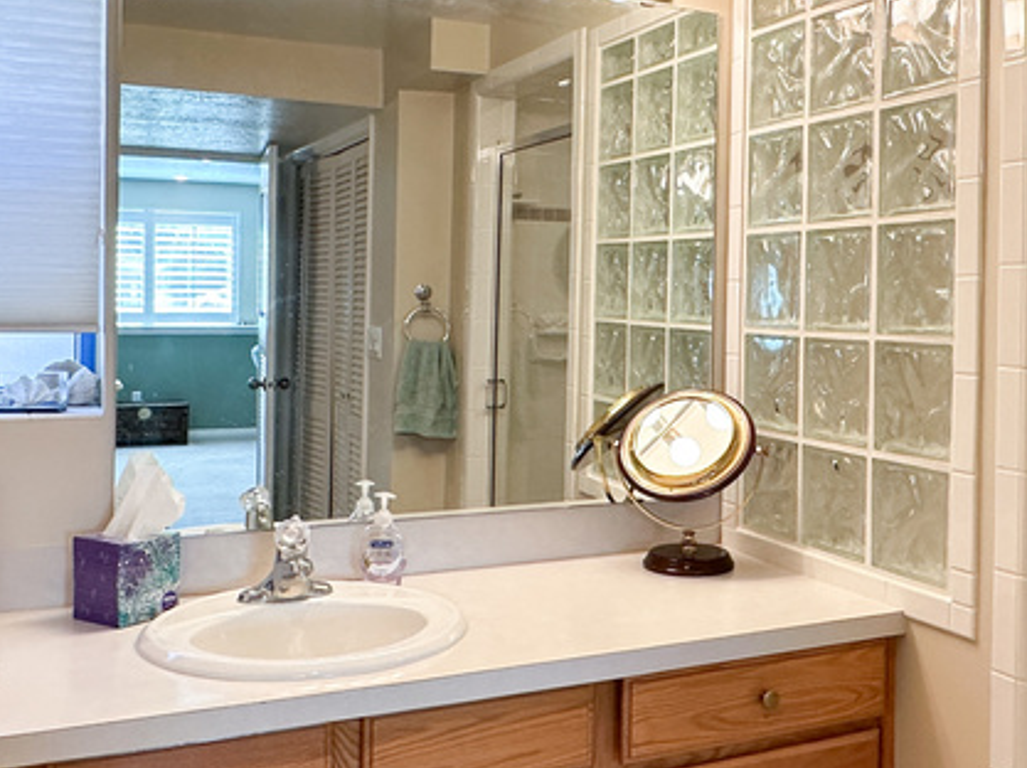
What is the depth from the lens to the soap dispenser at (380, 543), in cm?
217.0
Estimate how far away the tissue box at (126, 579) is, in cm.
189.4
